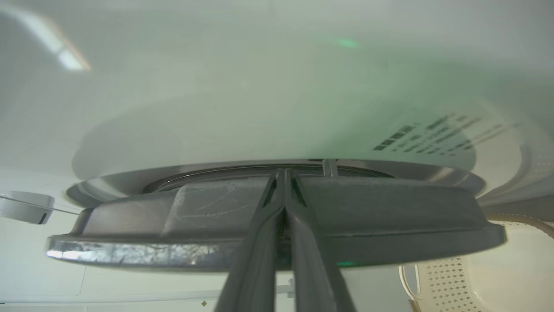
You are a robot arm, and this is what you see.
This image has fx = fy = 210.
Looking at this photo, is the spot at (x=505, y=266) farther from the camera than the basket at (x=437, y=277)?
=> no
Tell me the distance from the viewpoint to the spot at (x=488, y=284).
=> 36.4 centimetres
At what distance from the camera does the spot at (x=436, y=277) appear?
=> 43.2 centimetres
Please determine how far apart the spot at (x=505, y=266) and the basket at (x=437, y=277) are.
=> 12.0 centimetres
